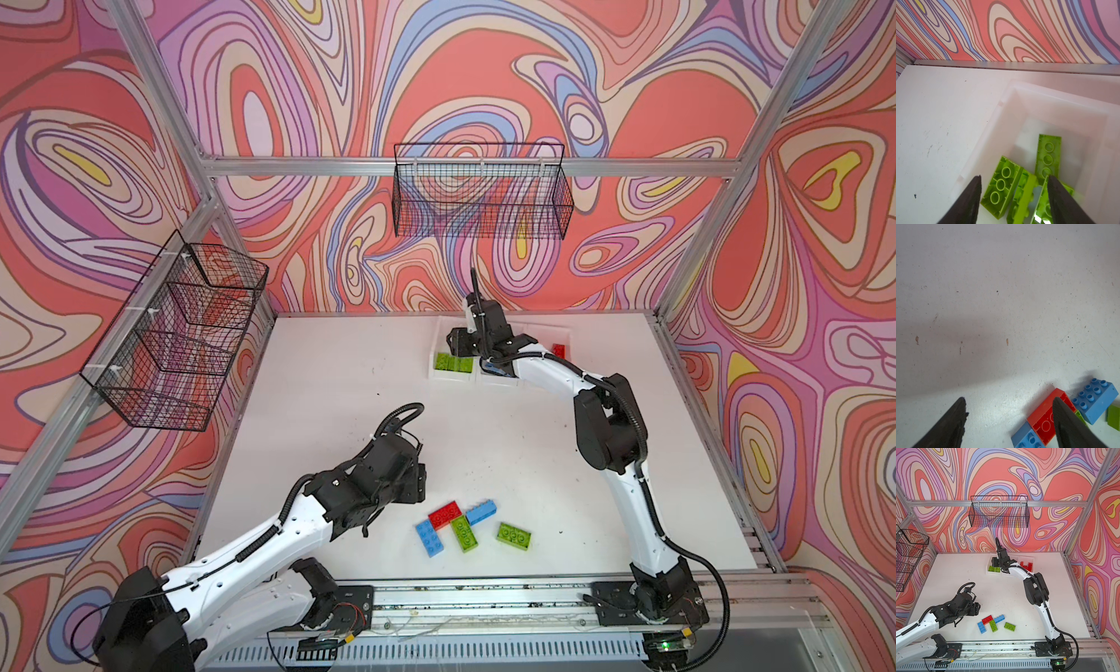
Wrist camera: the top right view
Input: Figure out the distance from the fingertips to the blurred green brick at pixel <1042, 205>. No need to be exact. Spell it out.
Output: nine centimetres
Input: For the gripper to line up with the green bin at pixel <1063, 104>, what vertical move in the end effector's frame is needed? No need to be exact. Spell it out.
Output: three centimetres up
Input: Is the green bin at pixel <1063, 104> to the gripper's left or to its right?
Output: right
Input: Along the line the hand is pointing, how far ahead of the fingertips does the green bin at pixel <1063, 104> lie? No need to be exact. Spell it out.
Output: six centimetres
